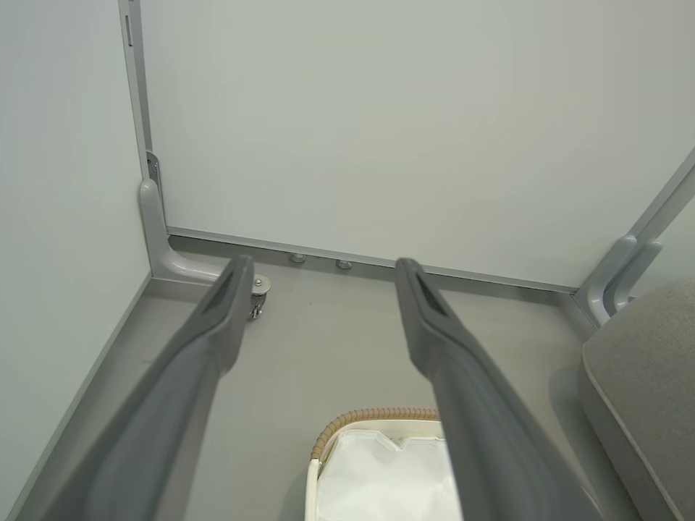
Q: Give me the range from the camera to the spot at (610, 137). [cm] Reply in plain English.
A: The z-distance from the camera to the spot at (610, 137) is 62.6 centimeters.
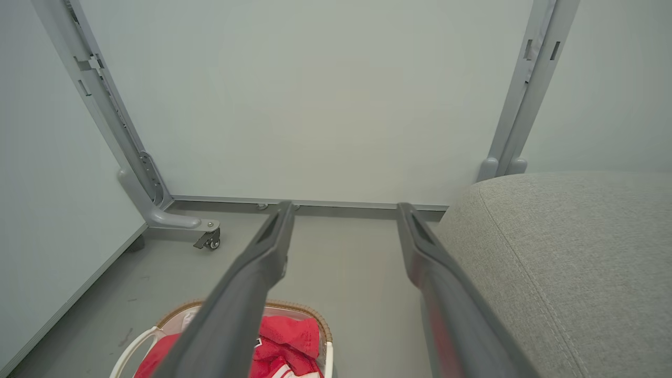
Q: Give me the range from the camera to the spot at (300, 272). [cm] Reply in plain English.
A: The z-distance from the camera to the spot at (300, 272) is 66.6 centimeters.
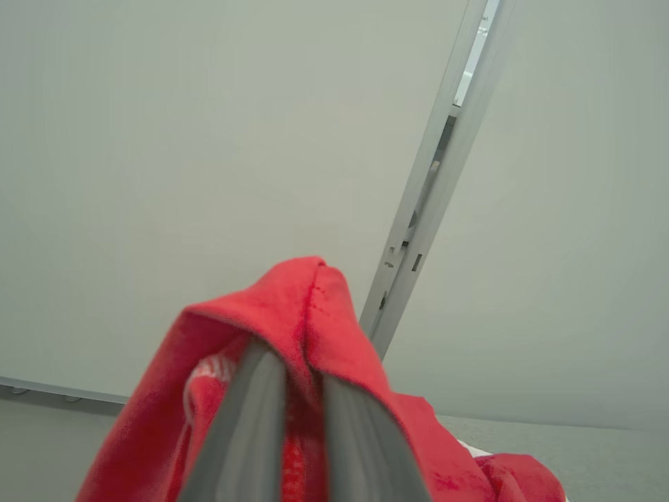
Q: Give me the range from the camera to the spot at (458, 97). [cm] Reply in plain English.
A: The z-distance from the camera to the spot at (458, 97) is 57.6 centimeters.
